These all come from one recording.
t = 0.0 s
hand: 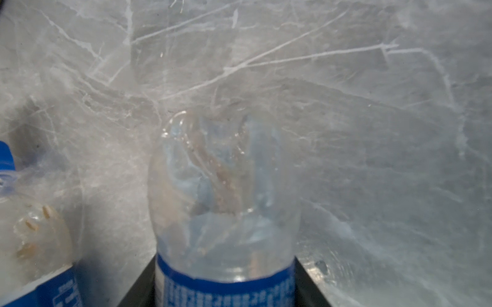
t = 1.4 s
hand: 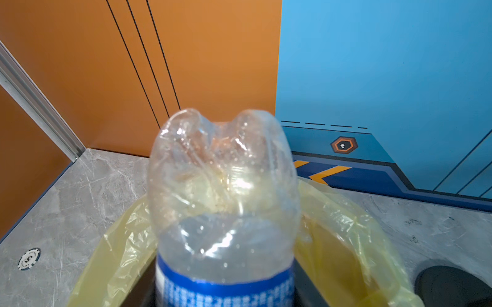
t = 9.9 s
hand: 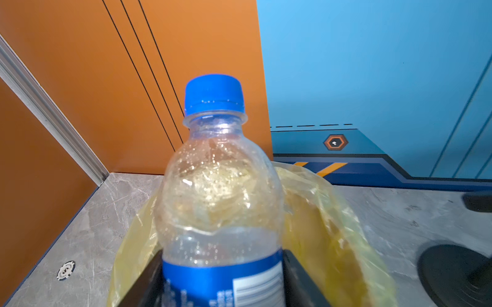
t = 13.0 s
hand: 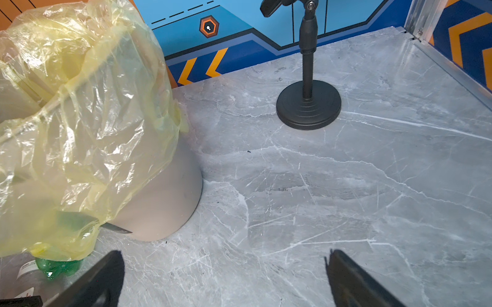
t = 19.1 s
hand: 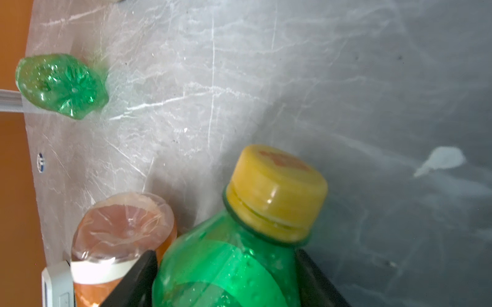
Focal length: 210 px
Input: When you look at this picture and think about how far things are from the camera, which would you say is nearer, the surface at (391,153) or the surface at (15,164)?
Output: The surface at (391,153).
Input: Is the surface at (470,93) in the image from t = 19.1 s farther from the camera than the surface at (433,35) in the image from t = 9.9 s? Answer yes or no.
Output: No.
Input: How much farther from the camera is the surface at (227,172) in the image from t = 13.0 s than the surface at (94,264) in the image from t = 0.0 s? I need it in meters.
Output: 0.250 m.
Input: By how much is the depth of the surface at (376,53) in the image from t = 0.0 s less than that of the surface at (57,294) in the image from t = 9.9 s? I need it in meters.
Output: 0.308 m.
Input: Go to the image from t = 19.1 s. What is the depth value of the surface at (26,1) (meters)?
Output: Approximately 0.393 m.
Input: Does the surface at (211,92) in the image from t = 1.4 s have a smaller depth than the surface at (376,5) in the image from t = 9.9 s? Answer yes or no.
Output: No.
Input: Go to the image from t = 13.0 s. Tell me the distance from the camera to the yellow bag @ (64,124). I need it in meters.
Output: Approximately 0.124 m.
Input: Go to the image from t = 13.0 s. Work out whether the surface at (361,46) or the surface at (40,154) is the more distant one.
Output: The surface at (361,46).
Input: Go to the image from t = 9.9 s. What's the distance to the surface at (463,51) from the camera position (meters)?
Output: Approximately 0.330 m.
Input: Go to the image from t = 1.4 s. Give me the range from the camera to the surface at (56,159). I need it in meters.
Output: Approximately 0.577 m.
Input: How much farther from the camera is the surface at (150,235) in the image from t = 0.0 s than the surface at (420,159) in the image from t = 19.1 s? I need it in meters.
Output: 0.040 m.
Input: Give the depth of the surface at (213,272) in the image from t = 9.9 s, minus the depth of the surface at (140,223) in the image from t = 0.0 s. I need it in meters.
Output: -0.052 m.
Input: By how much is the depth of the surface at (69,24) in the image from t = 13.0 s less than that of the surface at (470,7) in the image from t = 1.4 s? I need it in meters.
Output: 0.036 m.
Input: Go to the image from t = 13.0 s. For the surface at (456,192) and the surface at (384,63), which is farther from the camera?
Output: The surface at (384,63).
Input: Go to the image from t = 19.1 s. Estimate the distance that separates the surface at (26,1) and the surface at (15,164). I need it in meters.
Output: Approximately 0.382 m.
